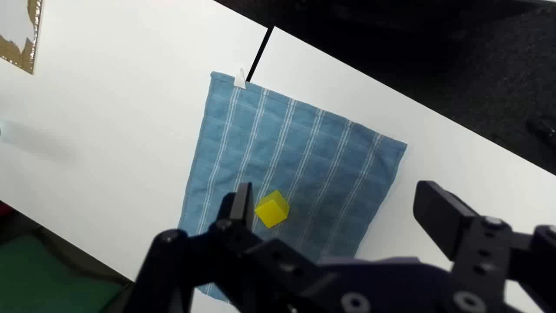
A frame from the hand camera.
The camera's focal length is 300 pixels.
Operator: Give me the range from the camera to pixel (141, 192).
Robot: 28.6 in.
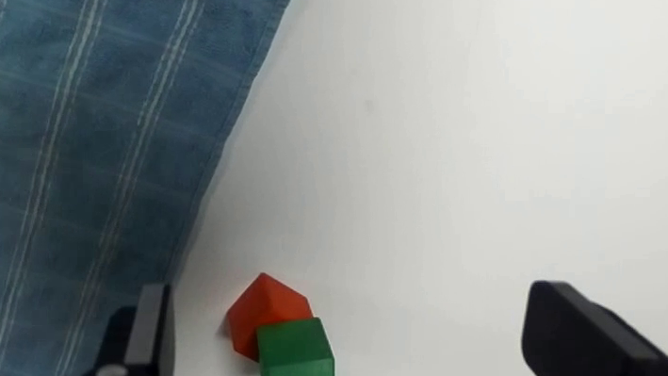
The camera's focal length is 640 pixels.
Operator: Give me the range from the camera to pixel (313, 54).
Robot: 17.8 in.
